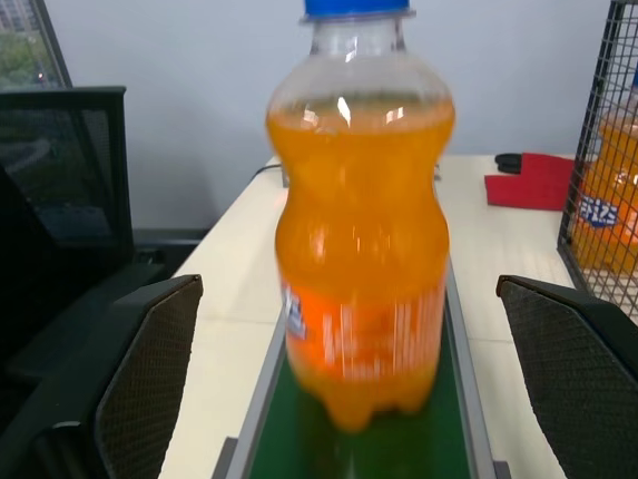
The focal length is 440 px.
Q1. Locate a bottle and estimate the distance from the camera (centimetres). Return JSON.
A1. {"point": [363, 238], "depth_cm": 14.4}

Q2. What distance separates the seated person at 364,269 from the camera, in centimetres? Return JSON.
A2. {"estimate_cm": null}

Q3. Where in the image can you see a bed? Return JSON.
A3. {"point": null}

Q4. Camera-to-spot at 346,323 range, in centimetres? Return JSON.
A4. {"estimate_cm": 15.5}

